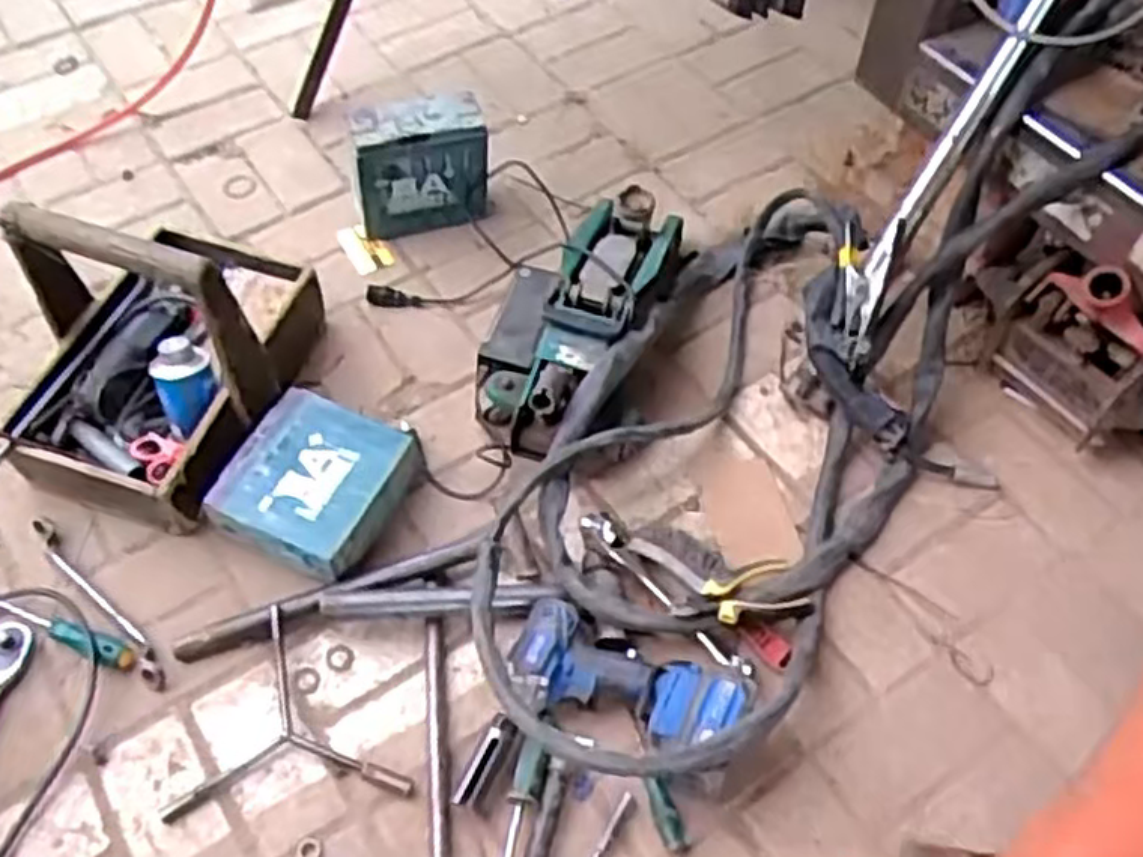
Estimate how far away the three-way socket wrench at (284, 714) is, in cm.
99.4
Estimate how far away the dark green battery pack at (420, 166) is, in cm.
137.4
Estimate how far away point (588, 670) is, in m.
0.959
